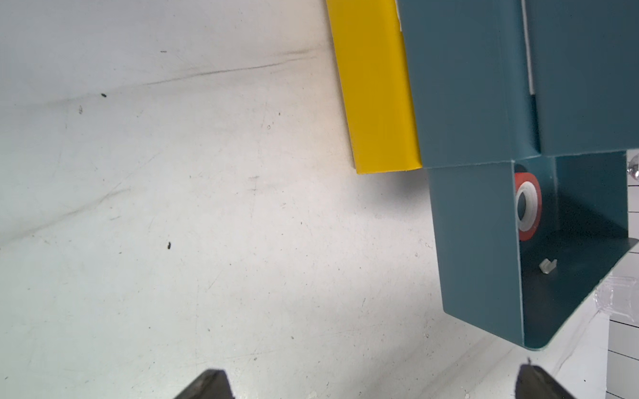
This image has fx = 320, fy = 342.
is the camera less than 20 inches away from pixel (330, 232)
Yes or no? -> Yes.
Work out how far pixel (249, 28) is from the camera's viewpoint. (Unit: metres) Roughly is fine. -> 0.22 metres.
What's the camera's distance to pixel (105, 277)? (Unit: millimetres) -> 190 millimetres.
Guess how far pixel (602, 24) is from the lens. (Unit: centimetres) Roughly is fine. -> 11 centimetres.
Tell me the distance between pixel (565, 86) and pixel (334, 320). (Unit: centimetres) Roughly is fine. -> 22 centimetres.
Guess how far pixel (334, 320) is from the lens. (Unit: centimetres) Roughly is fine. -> 26 centimetres.
